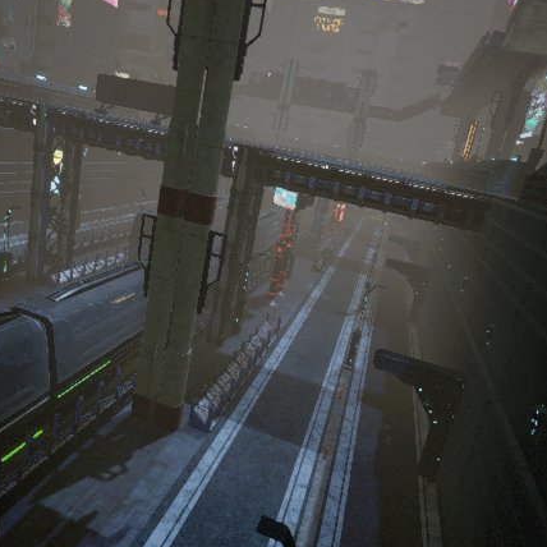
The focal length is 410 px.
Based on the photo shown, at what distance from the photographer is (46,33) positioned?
2057 inches

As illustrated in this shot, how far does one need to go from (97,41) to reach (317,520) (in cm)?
6545

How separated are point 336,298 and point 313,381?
14413 mm

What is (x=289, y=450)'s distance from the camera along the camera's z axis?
18511 mm

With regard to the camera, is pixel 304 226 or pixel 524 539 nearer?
pixel 524 539

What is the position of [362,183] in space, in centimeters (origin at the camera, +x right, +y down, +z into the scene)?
(455, -468, 2044)

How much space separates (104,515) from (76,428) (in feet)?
10.8

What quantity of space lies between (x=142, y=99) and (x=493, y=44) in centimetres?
2860

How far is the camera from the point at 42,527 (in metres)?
13.5

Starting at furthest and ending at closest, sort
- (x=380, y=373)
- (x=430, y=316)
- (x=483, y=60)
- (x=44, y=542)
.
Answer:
1. (x=483, y=60)
2. (x=430, y=316)
3. (x=380, y=373)
4. (x=44, y=542)

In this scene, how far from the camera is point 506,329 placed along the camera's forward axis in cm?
1417

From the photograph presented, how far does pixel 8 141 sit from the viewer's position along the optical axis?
37381mm

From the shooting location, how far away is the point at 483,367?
15797mm

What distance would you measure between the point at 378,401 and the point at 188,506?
1194 centimetres

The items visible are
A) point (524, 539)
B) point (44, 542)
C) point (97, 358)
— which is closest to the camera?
point (524, 539)

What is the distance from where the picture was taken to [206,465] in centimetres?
1691

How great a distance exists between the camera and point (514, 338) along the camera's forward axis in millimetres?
13319

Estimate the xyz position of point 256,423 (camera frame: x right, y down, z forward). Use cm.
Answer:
(-77, 677, 1972)

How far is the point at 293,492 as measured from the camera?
16.5 meters

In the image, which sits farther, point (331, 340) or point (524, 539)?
point (331, 340)

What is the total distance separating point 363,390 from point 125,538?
560 inches

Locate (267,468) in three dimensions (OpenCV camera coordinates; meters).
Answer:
(-0.21, 7.68, 17.37)

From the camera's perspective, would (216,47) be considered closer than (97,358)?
Yes
